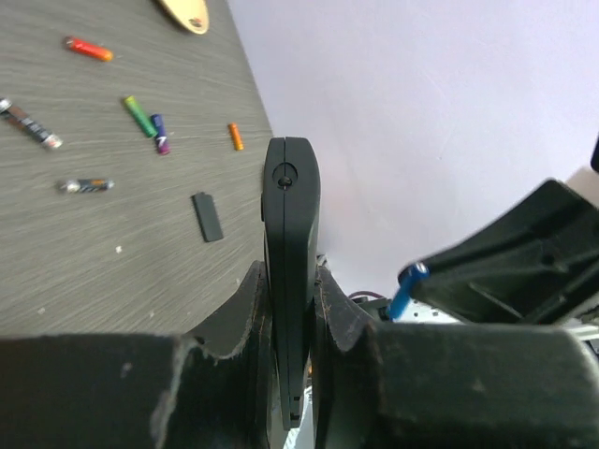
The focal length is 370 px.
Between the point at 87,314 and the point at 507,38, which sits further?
the point at 507,38

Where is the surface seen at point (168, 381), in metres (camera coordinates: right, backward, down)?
(-0.011, -0.032, 0.013)

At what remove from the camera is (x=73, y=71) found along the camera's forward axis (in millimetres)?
307

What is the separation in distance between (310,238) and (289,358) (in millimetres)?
56

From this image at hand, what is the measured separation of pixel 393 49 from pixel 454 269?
24.66 inches

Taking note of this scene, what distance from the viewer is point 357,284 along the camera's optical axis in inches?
33.99

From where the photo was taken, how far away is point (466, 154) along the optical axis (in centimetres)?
73.5

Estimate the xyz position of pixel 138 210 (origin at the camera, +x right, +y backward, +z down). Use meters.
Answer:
(-0.147, -0.334, -0.015)

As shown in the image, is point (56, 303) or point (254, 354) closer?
point (254, 354)

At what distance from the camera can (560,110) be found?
0.676m

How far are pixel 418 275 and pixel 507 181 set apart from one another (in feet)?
2.040

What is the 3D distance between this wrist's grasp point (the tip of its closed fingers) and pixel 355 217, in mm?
683

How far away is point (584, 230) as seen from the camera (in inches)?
8.53

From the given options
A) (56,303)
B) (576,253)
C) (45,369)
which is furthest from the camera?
(56,303)

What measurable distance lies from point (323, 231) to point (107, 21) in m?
0.581

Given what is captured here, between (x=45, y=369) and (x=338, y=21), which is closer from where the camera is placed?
(x=45, y=369)

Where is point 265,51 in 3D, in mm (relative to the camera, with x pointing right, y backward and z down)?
(-74, -774, -370)

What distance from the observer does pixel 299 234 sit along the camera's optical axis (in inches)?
3.38

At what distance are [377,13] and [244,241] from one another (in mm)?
531

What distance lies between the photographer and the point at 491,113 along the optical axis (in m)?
0.706

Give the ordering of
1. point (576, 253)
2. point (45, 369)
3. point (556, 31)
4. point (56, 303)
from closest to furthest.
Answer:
point (45, 369) < point (576, 253) < point (56, 303) < point (556, 31)

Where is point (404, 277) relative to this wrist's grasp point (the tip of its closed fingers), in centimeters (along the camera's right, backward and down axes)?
(6.8, -7.9, 1.3)

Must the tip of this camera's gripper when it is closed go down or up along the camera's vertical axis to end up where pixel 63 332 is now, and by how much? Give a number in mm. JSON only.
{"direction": "down", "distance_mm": 51}

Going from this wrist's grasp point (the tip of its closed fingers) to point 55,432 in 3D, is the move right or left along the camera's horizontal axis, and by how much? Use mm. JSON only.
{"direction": "left", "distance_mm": 16}

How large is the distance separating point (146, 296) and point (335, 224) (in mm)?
567

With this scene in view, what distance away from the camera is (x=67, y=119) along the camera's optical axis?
28.7 centimetres

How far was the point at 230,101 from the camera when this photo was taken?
60.7cm
